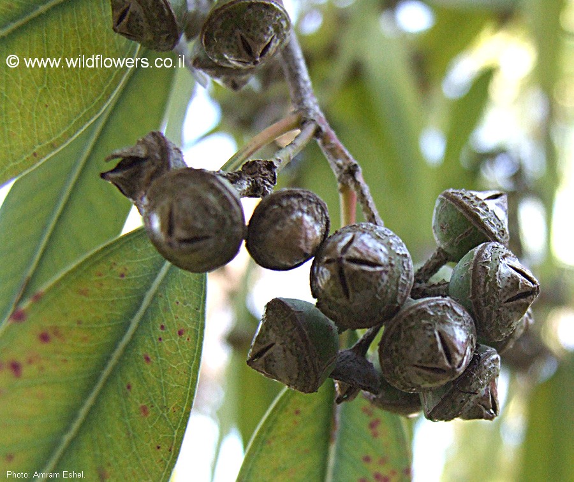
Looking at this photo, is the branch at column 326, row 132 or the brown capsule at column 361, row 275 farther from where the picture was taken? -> the branch
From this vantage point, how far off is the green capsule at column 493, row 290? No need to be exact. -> 0.11 metres
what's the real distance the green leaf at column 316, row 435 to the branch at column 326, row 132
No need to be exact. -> 0.04 metres
